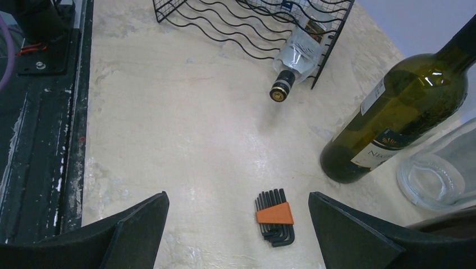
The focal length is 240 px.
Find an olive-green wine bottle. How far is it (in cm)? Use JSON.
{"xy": [417, 95], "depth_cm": 23.2}
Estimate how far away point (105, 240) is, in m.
0.077
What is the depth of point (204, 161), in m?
0.374
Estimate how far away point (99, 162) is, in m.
0.350
